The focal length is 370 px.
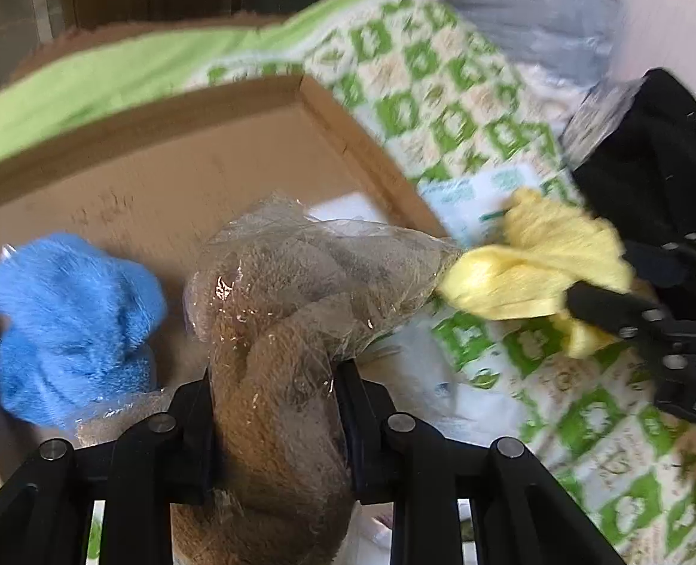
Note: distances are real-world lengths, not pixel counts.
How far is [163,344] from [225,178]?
0.407 feet

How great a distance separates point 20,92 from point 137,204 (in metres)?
0.25

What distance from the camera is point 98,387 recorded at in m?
0.12

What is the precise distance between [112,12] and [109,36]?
1.714 feet

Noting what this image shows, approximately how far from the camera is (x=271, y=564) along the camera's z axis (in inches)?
2.62

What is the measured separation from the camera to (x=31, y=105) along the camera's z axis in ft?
0.74

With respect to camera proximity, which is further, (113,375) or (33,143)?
(33,143)

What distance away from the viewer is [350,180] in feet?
0.90

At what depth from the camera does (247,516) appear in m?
0.07

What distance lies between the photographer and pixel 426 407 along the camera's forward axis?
19.3 cm

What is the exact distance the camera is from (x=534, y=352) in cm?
23.7

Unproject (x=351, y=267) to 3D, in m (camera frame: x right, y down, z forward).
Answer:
(0.001, -0.005, 0.121)

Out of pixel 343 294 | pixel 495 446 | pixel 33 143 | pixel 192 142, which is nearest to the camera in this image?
pixel 495 446

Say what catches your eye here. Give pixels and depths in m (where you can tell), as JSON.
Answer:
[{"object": "shallow cardboard box", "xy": [155, 111], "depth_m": 0.211}, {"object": "blue fluffy cloth", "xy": [72, 326], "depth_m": 0.113}, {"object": "clear plastic bag", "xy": [299, 309]}, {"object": "yellow cloth", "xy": [532, 273]}]

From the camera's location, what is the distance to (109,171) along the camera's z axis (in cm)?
20.8

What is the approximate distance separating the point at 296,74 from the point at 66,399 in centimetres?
28.1

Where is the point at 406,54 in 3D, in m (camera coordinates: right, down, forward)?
(0.065, -0.212, 0.298)

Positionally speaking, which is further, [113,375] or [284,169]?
[284,169]
